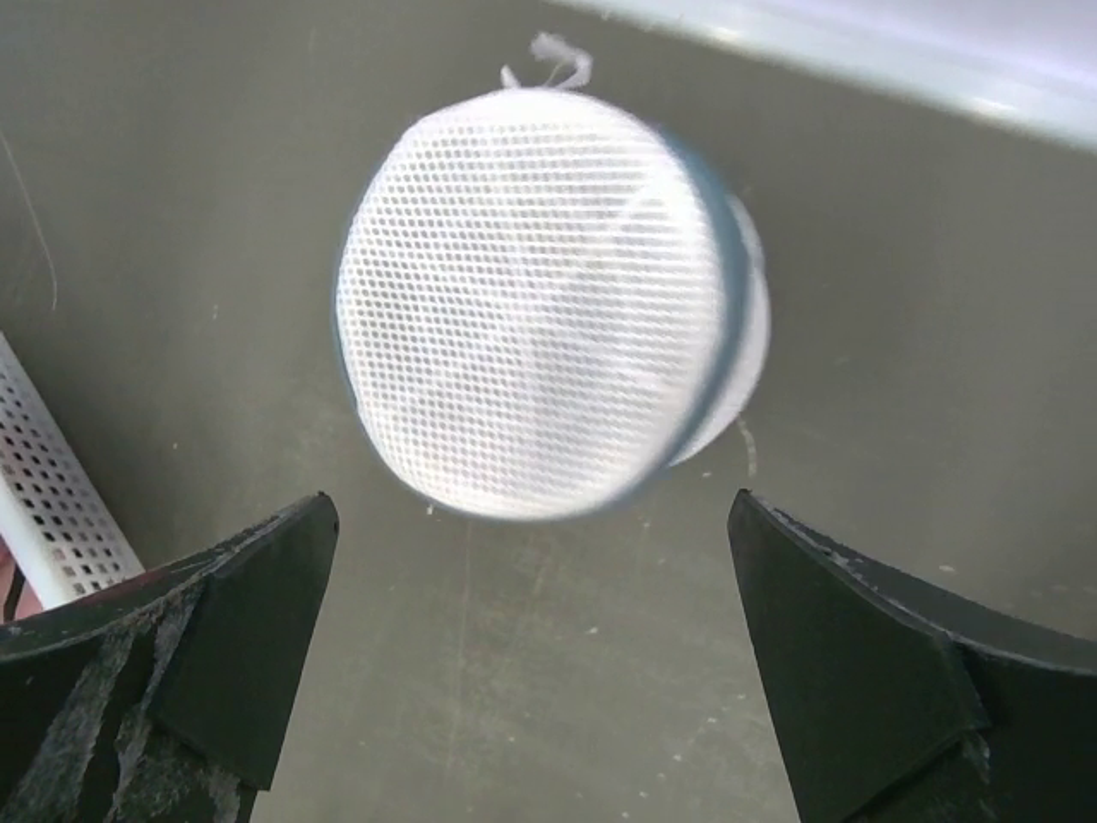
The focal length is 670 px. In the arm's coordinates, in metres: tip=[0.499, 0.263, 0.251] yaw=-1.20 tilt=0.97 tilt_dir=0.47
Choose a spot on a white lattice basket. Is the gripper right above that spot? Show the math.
White lattice basket: pixel (71, 549)
Where the gripper would land: (572, 497)
Offset right in the image: about -0.272 m
Offset up in the image: about -0.032 m
Image right, in the arm's axes = (cos(yaw), sin(yaw)) = (cos(-1.20), sin(-1.20)) = (0.362, -0.932)
Image up, in the arm's axes = (-sin(yaw), cos(yaw)) = (0.932, 0.362)
Move = offset right * image right + offset up * image up = -0.272 * (0.362, -0.932) + (-0.032) * (0.932, 0.362) = (-0.128, 0.242) m
New position = tip + move = (0.499, 0.263) + (-0.128, 0.242) = (0.371, 0.505) m
Length of the move = sqrt((-0.128)^2 + 0.242^2) = 0.274 m
Lined up (within 0.02 m)? 0.274 >= 0.02, so no
